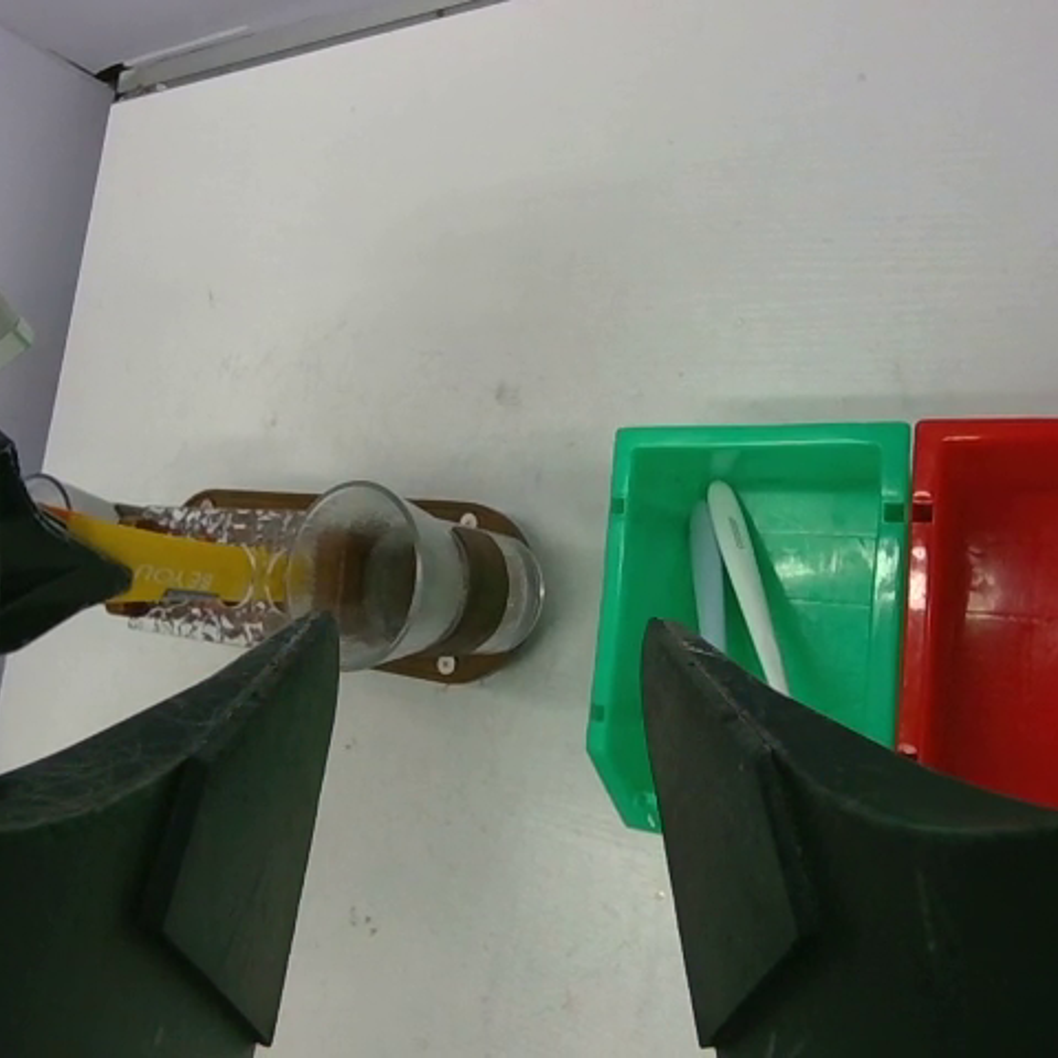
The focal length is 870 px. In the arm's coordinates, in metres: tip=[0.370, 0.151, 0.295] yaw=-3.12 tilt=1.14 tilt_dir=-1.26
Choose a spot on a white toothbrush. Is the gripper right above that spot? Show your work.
White toothbrush: pixel (730, 527)
Where the gripper would land: (839, 671)
Gap right in the picture ~ -0.042 m
Gap up in the picture ~ 0.068 m
Picture right, in the arm's axes = (cos(yaw), sin(yaw)) = (cos(-3.12), sin(-3.12)) = (-1.000, -0.022)
Picture up, in the arm's axes = (-sin(yaw), cos(yaw)) = (0.022, -1.000)
Move = gap right * picture right + gap up * picture up = -0.042 * (-1.000, -0.022) + 0.068 * (0.022, -1.000) = (0.043, -0.067) m
New position = tip + move = (0.370, 0.151) + (0.043, -0.067) = (0.413, 0.084) m
Distance to move = sqrt(0.043**2 + (-0.067)**2) = 0.080 m
Lined up (within 0.02 m)? 0.080 >= 0.02, so no
